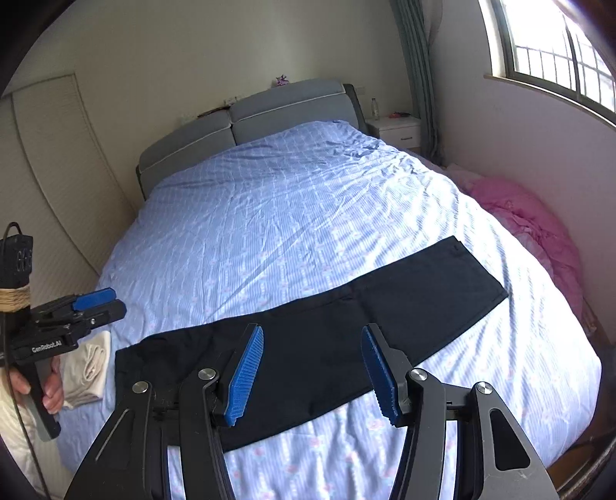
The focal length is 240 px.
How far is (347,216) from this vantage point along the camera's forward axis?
2.133 ft

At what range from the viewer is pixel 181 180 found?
1.28 m

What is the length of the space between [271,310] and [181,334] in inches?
8.63

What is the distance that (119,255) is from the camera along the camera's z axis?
0.92 metres

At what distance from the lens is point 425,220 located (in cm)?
56.6

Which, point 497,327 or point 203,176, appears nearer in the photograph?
point 497,327

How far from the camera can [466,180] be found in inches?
49.83

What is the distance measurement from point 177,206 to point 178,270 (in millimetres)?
590

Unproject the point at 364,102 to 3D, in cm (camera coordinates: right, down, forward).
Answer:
(45.3, -135.5, 164.3)

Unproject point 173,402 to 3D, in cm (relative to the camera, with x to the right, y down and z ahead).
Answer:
(-5.1, 5.2, 6.6)

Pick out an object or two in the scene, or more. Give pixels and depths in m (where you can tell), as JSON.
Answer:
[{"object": "grey headboard", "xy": [285, 104], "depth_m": 1.384}, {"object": "white nightstand", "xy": [397, 131], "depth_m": 1.557}, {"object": "folded white cloth", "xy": [87, 365]}, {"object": "pink blanket", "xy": [531, 223]}]

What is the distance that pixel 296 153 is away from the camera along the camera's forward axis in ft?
3.69

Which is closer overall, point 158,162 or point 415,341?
point 415,341

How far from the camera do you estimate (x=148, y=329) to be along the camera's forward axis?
20.30 inches

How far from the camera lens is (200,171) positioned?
1272 millimetres

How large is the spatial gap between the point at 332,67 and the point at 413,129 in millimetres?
825

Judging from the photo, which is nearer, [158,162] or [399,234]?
[399,234]

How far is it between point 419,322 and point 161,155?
6.392 ft
